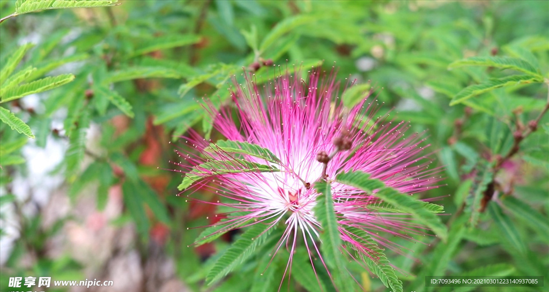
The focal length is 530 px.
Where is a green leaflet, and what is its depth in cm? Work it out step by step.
Pixel: (397, 200)
Edges: (342, 173), (446, 230)
Size in pixels = √((446 - 342)² + (230 - 173)²) = 119 px
Actual size ≈ 2.4 cm
Depth = focal length × actual size / size in pixels = 530 × 2.4 / 119 = 10.7 cm
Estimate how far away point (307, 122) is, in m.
0.137
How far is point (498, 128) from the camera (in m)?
0.165
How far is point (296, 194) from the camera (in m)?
0.131
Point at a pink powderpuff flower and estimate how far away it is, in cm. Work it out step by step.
Pixel: (308, 160)
Edges: (185, 138), (437, 180)
Size in pixels = √((437 - 185)² + (180 - 138)²) = 255 px
Actual size ≈ 6.5 cm
Depth = focal length × actual size / size in pixels = 530 × 6.5 / 255 = 13.5 cm
